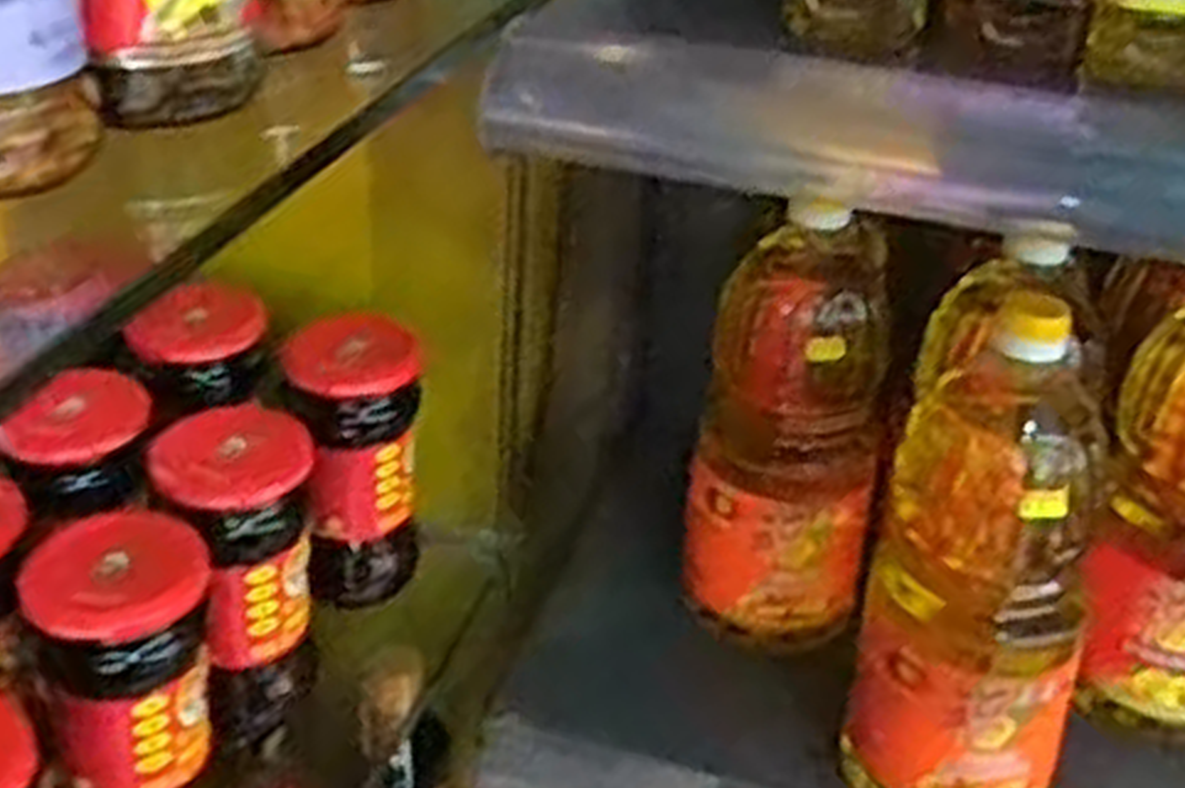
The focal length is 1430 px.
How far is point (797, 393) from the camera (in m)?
0.785
